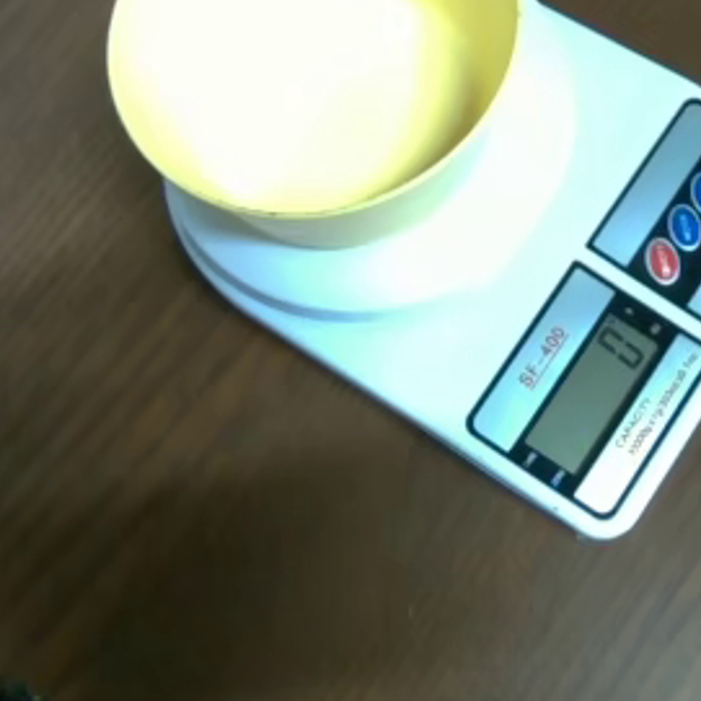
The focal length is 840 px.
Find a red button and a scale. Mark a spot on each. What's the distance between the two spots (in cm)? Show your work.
Red button: pixel (660, 254), depth ~ 27.8 cm
Scale: pixel (544, 319), depth ~ 27.4 cm
Offset across the image ~ 4.5 cm
Depth offset = 27.8 - 27.4 = 0.4 cm
Distance = sqrt(offset across the image**2 + depth offset**2) = sqrt(4.5**2 + 0.4**2) = 4.5 cm
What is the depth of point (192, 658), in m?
0.278
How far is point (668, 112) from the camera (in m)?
0.288
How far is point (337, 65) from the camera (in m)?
0.274
